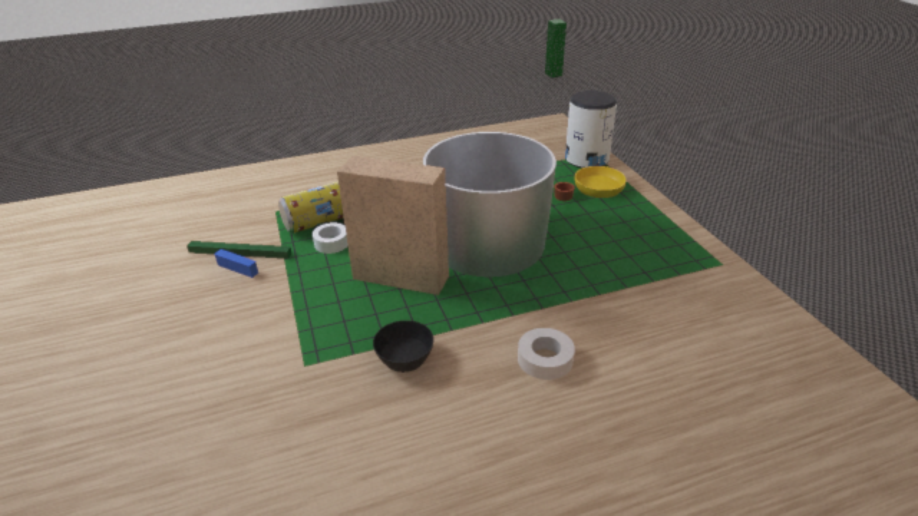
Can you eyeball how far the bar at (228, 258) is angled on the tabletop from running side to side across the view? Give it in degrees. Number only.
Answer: 28
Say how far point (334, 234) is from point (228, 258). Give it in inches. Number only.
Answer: 5.8
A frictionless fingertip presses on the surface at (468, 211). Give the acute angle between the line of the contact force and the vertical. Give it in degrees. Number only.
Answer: 88
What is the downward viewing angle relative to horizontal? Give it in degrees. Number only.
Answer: 36
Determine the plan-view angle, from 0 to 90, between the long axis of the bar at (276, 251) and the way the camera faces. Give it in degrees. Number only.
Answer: 82
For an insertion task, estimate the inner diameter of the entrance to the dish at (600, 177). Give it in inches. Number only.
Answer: 3.0
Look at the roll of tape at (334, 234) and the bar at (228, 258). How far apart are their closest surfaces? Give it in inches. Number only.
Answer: 3.3
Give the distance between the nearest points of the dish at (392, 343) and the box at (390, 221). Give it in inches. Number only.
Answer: 3.1
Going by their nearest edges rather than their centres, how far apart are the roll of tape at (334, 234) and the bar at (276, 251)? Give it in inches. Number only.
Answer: 1.3
